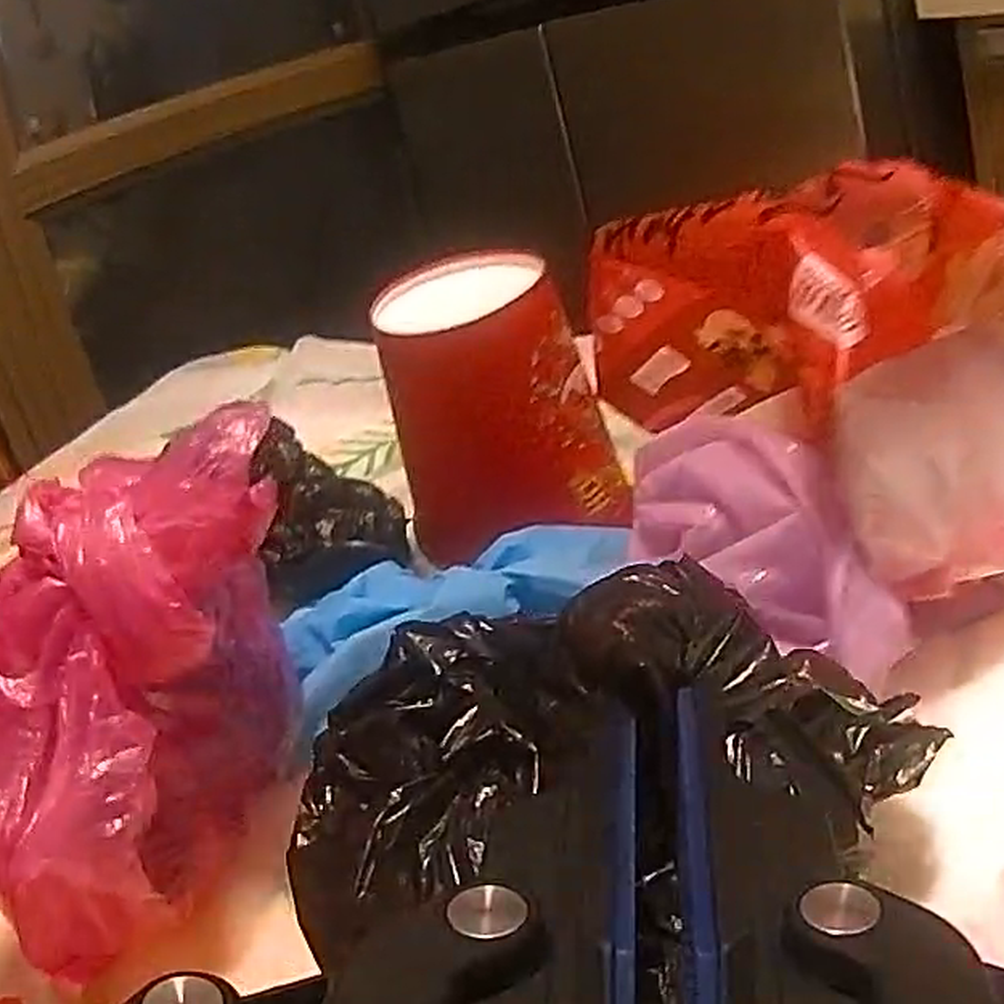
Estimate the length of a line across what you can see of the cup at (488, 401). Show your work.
Actual size ≈ 5.6 cm
Opposite edges: (396, 424), (586, 378)
Size in pixels = √((586 − 396)² + (424 − 378)²) = 195 px
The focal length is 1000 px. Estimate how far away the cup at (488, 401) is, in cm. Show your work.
Depth = focal length × actual size ÷ size in pixels = 1000 × 5.6 ÷ 195 = 28.7 cm
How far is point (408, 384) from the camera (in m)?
0.267
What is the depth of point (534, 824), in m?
0.096
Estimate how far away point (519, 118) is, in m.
1.042
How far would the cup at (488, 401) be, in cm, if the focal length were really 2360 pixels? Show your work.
Depth = focal length × actual size ÷ size in pixels = 2360 × 5.6 ÷ 195 = 67.8 cm
